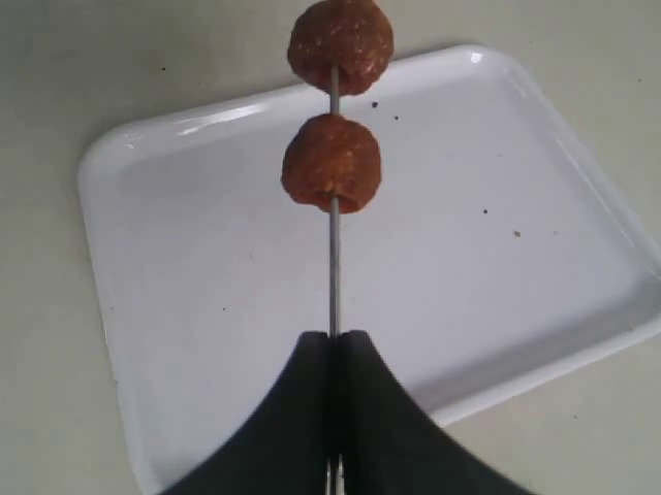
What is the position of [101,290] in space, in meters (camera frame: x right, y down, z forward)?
(-0.104, 0.029, 0.235)

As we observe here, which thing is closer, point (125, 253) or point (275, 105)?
point (125, 253)

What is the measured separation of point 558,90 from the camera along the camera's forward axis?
1.049ft

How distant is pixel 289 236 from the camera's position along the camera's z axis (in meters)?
0.26

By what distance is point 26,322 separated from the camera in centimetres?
22.8

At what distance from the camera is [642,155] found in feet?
0.98

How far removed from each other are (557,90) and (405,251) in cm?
15.6

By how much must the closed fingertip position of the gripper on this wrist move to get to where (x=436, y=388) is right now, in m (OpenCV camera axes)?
(0.046, 0.037, 0.105)

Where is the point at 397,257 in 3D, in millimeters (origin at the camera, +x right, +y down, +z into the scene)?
(34, 15, 254)

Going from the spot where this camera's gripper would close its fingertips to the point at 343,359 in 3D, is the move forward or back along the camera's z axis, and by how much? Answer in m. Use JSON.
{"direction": "back", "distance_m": 0.019}

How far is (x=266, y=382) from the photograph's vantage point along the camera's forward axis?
22.2 centimetres

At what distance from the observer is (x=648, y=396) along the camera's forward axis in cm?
22.9

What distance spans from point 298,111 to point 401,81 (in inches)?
2.62

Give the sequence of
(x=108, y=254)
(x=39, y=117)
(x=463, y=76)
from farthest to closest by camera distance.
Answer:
(x=463, y=76) > (x=39, y=117) > (x=108, y=254)

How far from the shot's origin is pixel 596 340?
237 millimetres

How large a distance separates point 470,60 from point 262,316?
0.21 meters

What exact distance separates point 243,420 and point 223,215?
10.0 centimetres

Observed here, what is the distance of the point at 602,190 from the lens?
27.7cm

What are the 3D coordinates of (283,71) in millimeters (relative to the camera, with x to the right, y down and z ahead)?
(-28, -95, 310)

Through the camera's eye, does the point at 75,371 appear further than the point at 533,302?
No

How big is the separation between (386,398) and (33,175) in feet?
0.81

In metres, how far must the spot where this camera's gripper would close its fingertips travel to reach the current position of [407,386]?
0.12

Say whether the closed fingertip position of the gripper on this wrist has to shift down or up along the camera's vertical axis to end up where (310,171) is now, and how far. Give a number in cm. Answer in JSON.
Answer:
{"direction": "up", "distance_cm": 4.6}

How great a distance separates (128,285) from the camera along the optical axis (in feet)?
0.78

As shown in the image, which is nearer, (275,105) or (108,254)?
(108,254)

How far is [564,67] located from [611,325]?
0.17 metres

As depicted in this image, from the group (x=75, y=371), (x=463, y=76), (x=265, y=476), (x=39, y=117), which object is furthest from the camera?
(x=463, y=76)
